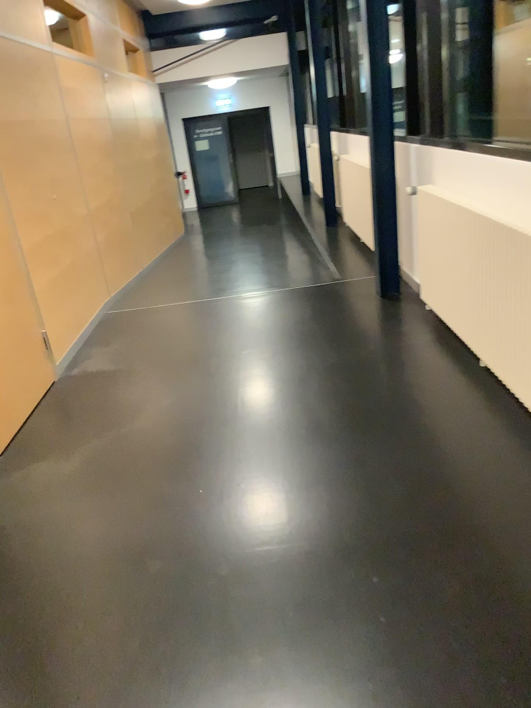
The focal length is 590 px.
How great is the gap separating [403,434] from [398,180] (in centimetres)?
235

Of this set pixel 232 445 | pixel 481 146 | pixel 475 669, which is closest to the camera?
pixel 475 669

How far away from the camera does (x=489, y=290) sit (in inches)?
107

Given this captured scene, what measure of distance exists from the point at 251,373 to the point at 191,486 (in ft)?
3.55

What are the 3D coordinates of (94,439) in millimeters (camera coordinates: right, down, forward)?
(-848, 466, 2930)

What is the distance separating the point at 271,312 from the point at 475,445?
2.23 m

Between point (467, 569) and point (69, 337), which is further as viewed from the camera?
point (69, 337)

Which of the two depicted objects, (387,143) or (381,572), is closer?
(381,572)

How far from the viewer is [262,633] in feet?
5.56

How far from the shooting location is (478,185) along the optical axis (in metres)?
2.95

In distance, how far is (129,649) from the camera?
1707 millimetres

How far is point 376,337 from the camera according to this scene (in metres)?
3.70

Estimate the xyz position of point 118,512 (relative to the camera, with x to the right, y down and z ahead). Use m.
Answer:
(-0.58, 0.66, 2.35)

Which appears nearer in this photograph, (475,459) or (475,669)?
(475,669)

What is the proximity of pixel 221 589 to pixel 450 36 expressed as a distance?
367cm

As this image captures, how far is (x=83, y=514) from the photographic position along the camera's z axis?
2.36 m

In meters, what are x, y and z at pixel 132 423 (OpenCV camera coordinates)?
(-0.68, 0.40, 3.04)

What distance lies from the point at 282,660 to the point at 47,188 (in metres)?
3.52

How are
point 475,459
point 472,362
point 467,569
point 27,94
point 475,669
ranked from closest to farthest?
point 475,669
point 467,569
point 475,459
point 472,362
point 27,94

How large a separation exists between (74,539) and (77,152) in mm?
3680

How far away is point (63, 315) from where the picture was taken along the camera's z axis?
410cm

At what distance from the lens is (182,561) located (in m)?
2.03

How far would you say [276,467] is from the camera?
8.19 feet
